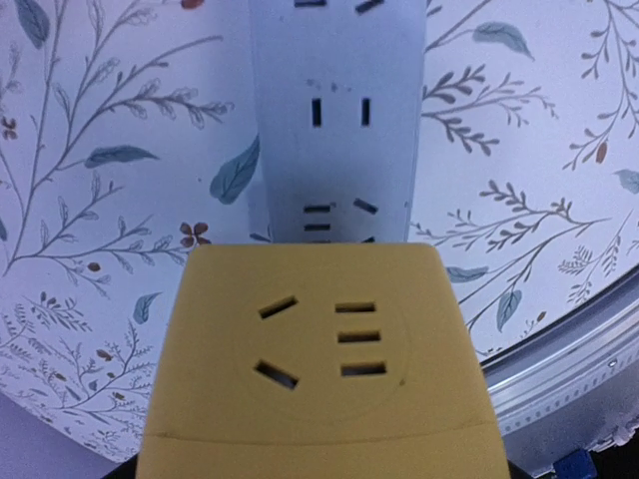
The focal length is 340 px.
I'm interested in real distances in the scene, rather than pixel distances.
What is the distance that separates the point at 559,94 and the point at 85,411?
1.335 feet

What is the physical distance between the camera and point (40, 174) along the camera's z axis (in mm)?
116

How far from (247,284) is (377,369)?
0.098ft

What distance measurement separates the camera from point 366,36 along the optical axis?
0.238ft

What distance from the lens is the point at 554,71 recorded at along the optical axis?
0.098 meters

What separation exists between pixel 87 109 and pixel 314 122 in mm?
91

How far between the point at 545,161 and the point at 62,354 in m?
0.312

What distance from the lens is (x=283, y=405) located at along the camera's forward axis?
4.7 centimetres

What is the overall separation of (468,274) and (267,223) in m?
0.097

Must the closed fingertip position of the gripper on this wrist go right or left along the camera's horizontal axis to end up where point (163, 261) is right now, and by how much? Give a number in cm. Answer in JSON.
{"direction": "left", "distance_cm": 6.9}

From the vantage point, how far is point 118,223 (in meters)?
0.132

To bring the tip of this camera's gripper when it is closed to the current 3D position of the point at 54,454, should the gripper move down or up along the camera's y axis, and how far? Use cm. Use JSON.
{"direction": "down", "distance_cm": 23.8}

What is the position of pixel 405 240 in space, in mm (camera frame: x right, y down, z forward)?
(29, 2, 106)

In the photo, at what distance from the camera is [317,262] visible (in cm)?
7.1

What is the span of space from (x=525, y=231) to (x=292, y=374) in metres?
0.136

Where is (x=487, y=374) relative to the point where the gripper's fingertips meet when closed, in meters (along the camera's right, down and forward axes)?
(0.122, 0.048, 0.116)

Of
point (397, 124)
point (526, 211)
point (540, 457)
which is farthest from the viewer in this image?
point (540, 457)

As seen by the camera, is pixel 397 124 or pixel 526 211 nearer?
pixel 397 124

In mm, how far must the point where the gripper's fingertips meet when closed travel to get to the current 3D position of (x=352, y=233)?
55

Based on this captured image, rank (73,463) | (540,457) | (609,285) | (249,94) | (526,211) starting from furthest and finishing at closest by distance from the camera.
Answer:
(540,457) → (73,463) → (609,285) → (526,211) → (249,94)

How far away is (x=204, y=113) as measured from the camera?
4.28 inches

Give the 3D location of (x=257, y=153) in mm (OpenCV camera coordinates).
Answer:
(-21, -29, 118)

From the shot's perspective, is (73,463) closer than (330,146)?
No

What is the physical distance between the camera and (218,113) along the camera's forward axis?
0.358 ft

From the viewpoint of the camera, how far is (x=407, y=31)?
72 millimetres

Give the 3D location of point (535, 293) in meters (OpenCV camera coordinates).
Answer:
(0.122, 0.033, 0.161)

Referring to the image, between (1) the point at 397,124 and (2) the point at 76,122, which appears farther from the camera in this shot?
(2) the point at 76,122
